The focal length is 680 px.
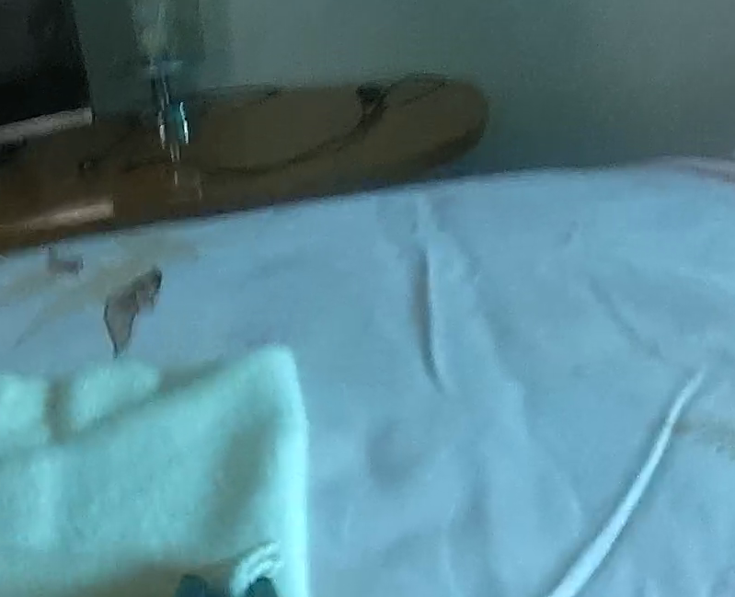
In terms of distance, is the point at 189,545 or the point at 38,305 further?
the point at 38,305

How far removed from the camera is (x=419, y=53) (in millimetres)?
1033

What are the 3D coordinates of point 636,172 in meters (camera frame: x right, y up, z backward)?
(0.191, 0.094, -0.456)

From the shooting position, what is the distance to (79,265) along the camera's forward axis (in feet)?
1.134

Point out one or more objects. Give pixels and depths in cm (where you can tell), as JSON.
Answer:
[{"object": "floral bedsheet", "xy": [567, 374], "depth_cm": 26.0}, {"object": "glass vase", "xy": [153, 17]}]

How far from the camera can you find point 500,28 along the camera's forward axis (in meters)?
1.032

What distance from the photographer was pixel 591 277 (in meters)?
0.326

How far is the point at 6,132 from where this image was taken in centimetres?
73.3

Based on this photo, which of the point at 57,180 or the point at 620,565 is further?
the point at 57,180

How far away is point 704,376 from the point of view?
25.9cm

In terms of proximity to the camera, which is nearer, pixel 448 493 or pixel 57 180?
pixel 448 493

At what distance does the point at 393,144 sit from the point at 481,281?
494mm

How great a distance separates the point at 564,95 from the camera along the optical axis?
3.594 ft

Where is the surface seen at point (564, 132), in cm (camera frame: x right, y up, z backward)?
(34.2, 29.1, -112.3)

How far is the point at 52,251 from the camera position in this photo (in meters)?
0.368

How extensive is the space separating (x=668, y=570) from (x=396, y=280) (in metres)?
0.185

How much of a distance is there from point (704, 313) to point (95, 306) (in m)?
0.290

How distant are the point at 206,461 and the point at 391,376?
81 mm
